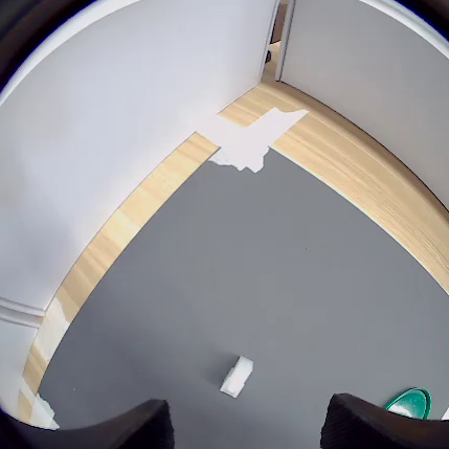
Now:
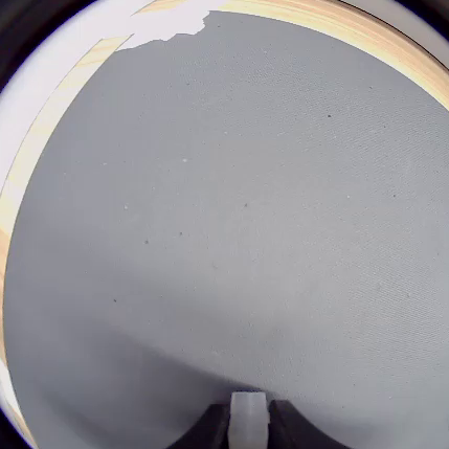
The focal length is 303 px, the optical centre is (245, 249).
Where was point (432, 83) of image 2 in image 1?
[399, 220]
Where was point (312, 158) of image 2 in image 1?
[290, 269]
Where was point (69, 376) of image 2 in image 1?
[143, 333]
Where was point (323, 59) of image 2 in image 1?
[319, 211]
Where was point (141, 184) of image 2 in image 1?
[216, 259]
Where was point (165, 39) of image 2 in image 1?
[239, 169]
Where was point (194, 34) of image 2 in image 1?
[256, 171]
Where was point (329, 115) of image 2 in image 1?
[306, 249]
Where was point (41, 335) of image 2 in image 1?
[132, 309]
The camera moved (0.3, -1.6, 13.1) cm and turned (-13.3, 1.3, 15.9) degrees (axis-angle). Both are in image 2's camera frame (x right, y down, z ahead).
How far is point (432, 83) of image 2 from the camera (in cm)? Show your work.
Same point in image 1: (399, 220)
Lens distortion: too large to triangulate
Estimated depth ≈ 10.3 cm
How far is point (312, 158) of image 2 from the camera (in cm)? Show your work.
Same point in image 1: (290, 269)
Lens distortion: too large to triangulate
Estimated depth ≈ 9.2 cm
